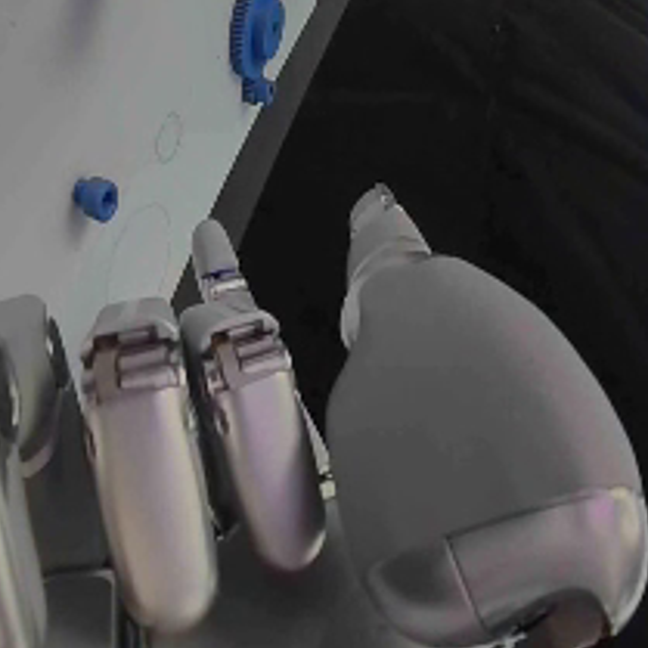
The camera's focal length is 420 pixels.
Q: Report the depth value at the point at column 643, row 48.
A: roughly 1074 millimeters
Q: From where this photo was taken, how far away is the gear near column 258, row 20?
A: roughly 239 millimeters
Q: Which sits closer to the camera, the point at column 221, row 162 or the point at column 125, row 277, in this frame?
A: the point at column 125, row 277
